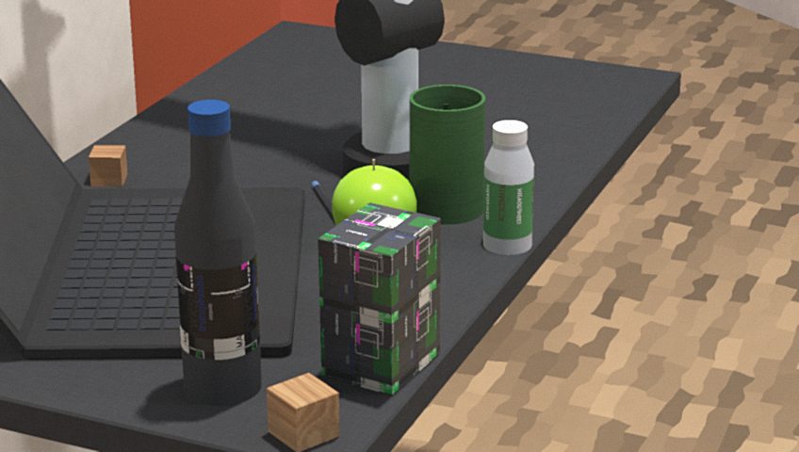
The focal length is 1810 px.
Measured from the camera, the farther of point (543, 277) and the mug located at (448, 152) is point (543, 277).
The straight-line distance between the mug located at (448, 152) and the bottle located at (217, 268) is 1.2 feet.
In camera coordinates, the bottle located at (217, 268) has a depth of 4.4 feet.
